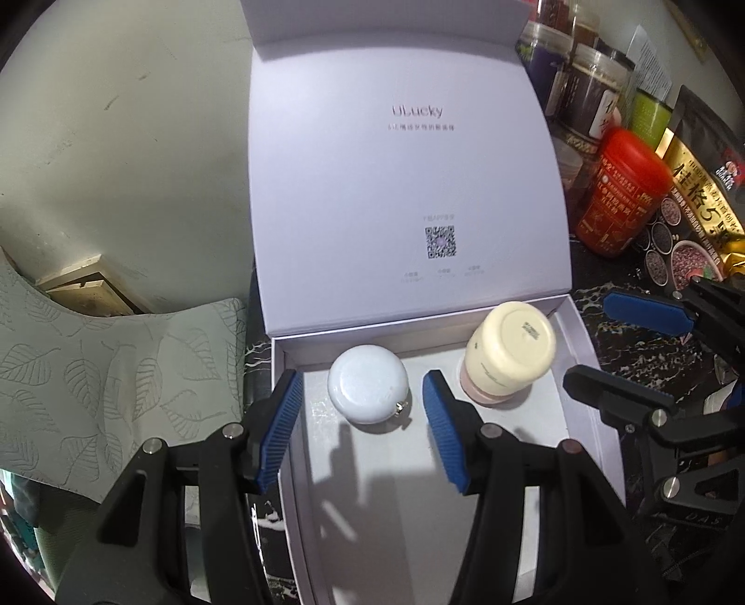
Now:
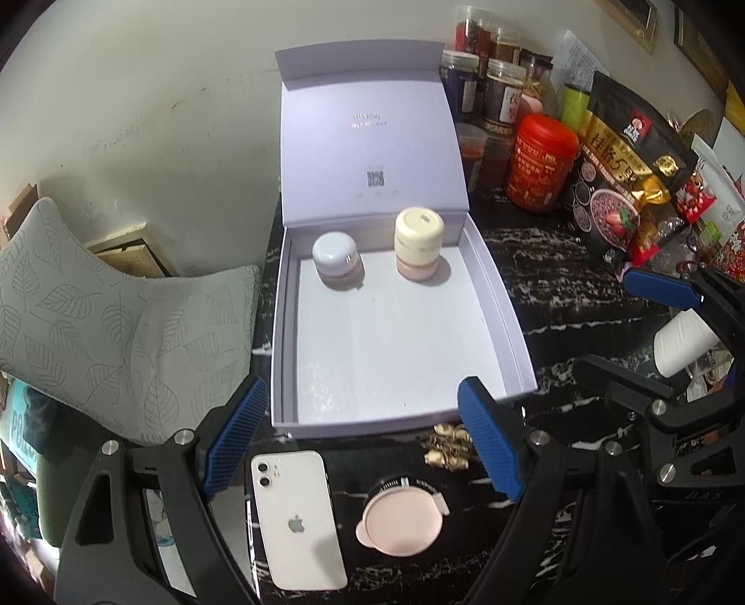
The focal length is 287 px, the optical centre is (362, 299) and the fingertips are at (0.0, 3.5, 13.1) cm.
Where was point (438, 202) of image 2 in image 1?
[536, 284]
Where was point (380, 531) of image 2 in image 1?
out of view
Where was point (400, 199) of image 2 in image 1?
[483, 282]
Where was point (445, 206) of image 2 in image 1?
[544, 288]
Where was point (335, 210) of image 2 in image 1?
[367, 306]
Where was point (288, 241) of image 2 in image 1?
[281, 353]
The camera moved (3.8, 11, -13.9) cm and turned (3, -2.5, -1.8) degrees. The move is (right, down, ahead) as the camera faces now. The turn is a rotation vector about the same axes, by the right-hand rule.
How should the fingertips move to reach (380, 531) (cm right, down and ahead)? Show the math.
Same point in image 1: out of view, so can't triangulate
Depth ≈ 15.0 cm
Right of the camera ≈ 1.2 cm
Down from the camera ≈ 16.1 cm
From the fingertips = (right, down, depth) − fingertips = (1.2, 16.1, 15.0) − (0.0, 3.5, 13.1) = (1.2, 12.6, 1.9) cm
Between the fingers? no
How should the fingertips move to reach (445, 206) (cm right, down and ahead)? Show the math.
Same point in image 1: (544, 288)
Lens distortion: too large to triangulate
Depth ≈ 30.2 cm
Right of the camera ≈ 9.4 cm
Down from the camera ≈ -10.5 cm
From the fingertips = (right, down, depth) − fingertips = (9.4, -10.5, 30.2) − (0.0, 3.5, 13.1) = (9.4, -14.0, 17.1) cm
Between the fingers? no
